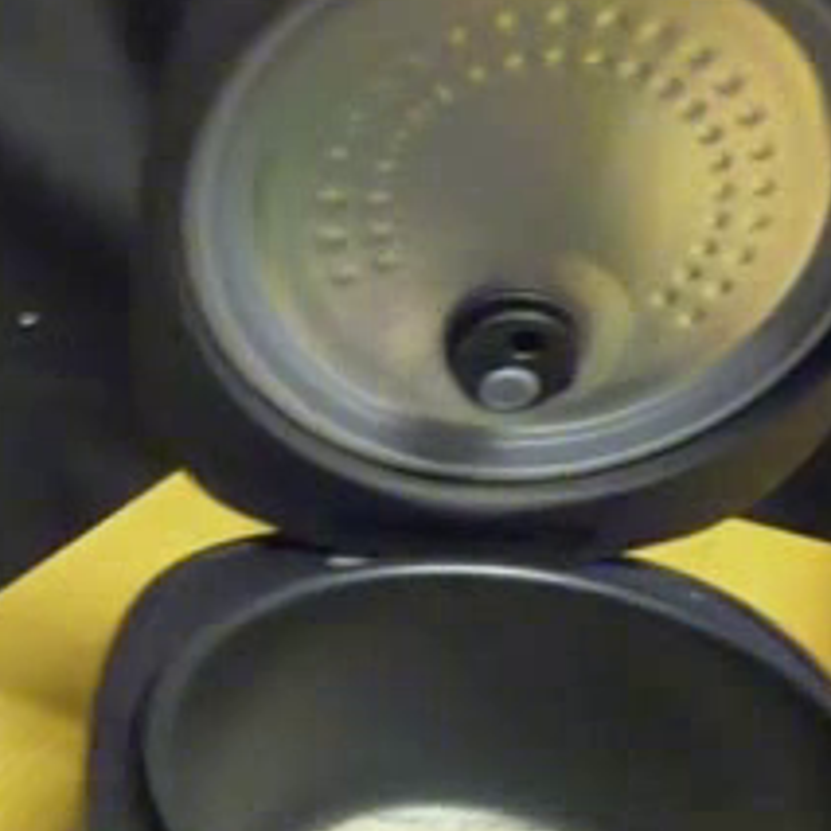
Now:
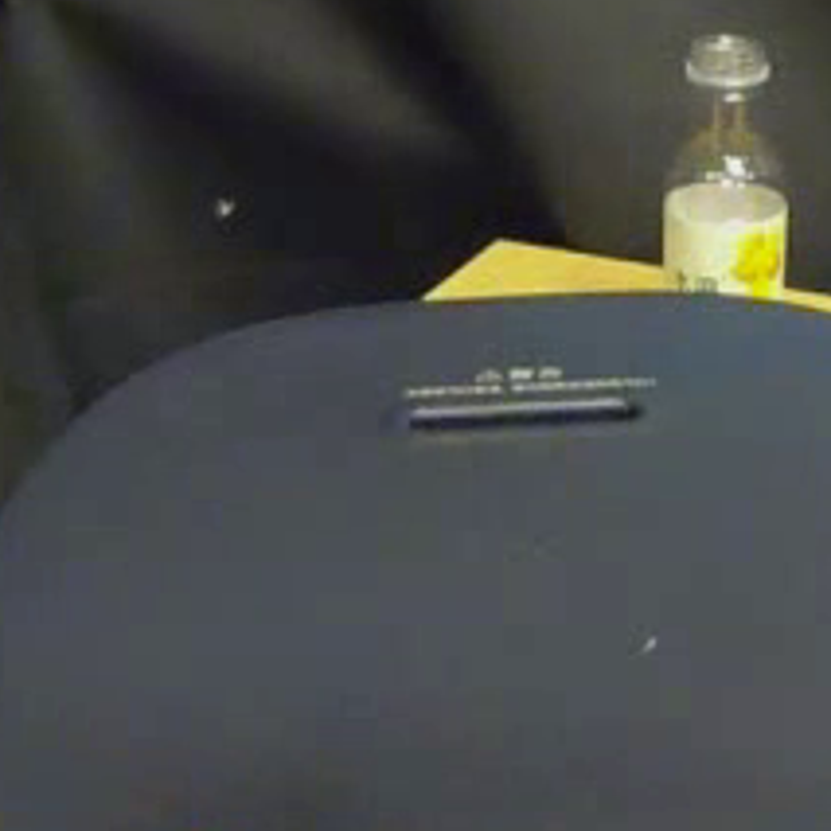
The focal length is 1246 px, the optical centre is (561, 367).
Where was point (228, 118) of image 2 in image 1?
[52, 234]
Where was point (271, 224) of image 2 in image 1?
[62, 343]
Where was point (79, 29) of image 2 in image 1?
out of view
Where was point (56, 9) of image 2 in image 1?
out of view
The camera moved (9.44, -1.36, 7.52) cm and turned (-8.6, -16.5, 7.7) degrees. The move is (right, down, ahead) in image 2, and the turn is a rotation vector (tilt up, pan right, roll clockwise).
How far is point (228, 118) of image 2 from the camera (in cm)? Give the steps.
In image 1: (52, 234)
Lens distortion: too large to triangulate
Estimated depth ≈ 83.5 cm
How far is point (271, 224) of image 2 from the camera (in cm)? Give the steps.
In image 1: (62, 343)
Lens distortion: too large to triangulate
Estimated depth ≈ 86.8 cm
